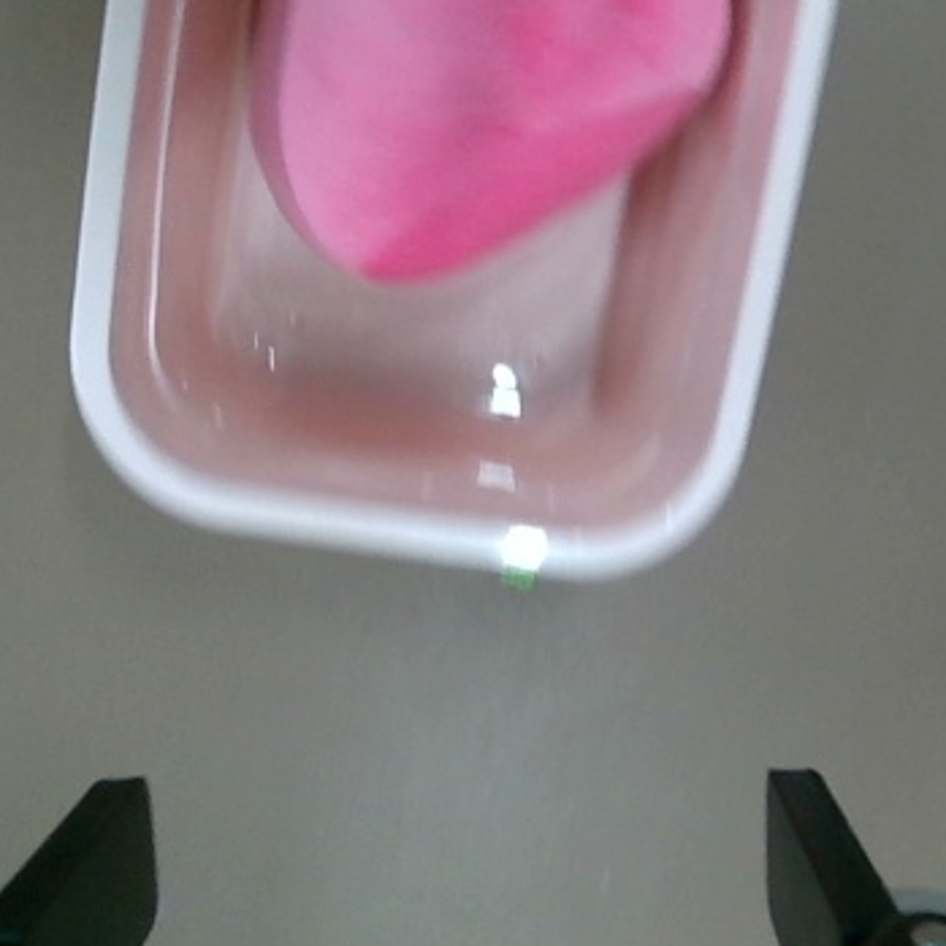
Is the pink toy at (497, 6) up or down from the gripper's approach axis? up
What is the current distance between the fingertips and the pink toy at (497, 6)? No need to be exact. 0.27 meters
